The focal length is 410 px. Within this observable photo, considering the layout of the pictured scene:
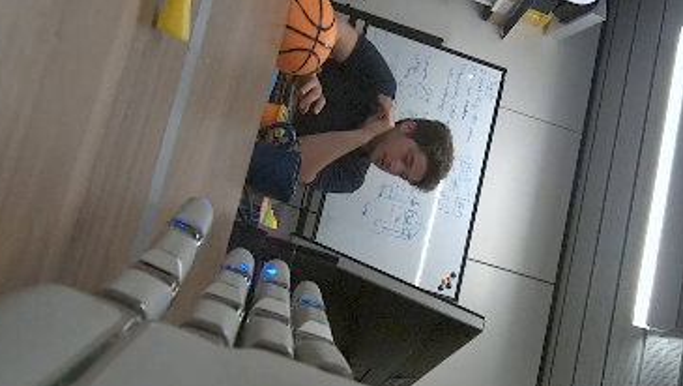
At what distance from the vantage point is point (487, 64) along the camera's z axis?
2.211m

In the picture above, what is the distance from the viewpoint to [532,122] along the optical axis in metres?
2.449

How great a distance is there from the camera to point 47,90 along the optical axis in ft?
0.552

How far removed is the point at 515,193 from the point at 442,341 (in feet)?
6.034

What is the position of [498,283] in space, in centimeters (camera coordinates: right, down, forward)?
(89.1, 47.9, 227.2)

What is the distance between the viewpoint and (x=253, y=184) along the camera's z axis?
2.211 ft

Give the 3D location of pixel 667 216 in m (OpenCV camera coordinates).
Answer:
(1.278, 0.090, 1.592)

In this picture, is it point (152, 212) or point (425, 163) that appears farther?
point (425, 163)

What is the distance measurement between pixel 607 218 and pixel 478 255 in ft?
2.143

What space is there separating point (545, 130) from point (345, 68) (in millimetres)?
1602

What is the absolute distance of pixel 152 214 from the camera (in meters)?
0.291

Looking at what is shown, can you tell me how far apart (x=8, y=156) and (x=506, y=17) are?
8.700 feet

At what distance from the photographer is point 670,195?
160.8 centimetres

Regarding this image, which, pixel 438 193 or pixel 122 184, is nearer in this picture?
pixel 122 184

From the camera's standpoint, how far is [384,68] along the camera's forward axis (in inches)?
54.52

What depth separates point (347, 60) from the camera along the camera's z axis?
1364 millimetres

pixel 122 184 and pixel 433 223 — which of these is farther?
pixel 433 223
